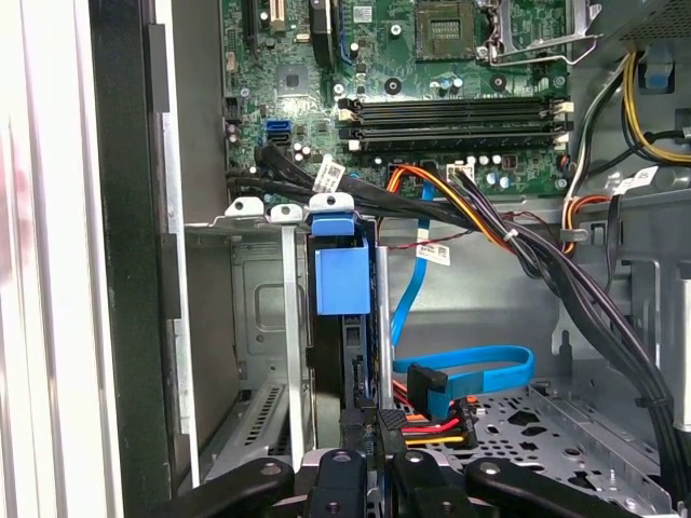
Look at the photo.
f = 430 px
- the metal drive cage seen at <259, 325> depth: 12.8 inches.
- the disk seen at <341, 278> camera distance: 6.7 inches.
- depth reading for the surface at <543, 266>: 9.8 inches.
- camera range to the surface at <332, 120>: 12.1 inches.
